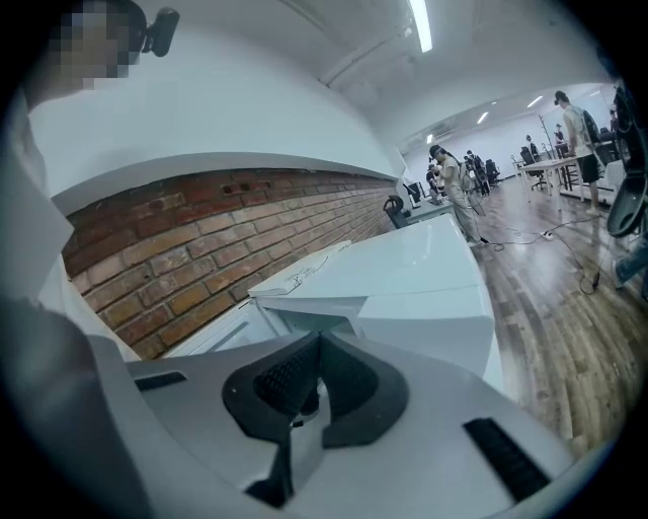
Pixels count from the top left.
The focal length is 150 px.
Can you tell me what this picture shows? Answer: It's a fisheye view over a gripper with dark fingers, facing white furniture beside a brick-patterned wall, with several people and tables in a bright room beyond.
In this image, which is closer: the spot at pixel <405, 275> or the point at <408, 180>? Answer: spot at pixel <405, 275>
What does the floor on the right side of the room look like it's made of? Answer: The floor looks like it's made of wood planks.
Ranking the point at <306, 118> and the point at <415, 135> by distance from the camera, which comes out farther? Answer: point at <415, 135>
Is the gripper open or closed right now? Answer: The two dark fingers look closed or nearly closed, meeting at the far end.
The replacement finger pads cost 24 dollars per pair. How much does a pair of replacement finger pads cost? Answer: A pair of replacement finger pads costs 24 dollars.
